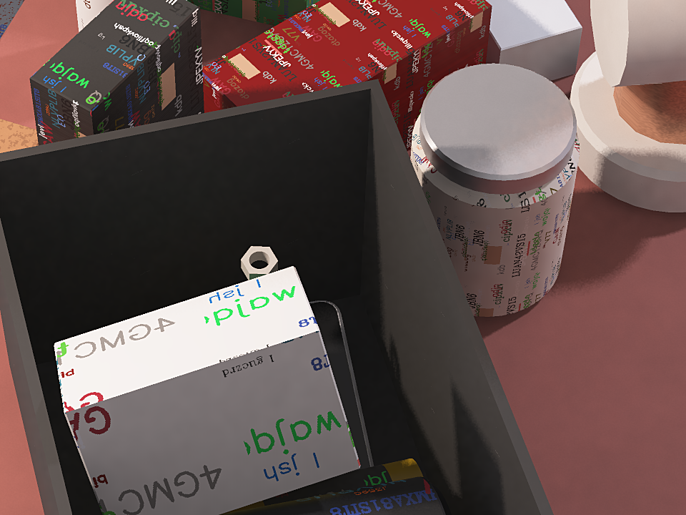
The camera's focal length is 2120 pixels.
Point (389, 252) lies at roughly 108cm from the camera.
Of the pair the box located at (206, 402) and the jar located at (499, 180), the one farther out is the jar.
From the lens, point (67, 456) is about 110cm away.
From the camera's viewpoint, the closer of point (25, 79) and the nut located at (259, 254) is the nut located at (259, 254).
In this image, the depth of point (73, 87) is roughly 102cm.
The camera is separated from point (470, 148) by 109cm.
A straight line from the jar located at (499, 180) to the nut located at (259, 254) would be 13cm long.
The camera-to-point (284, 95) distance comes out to 115cm.
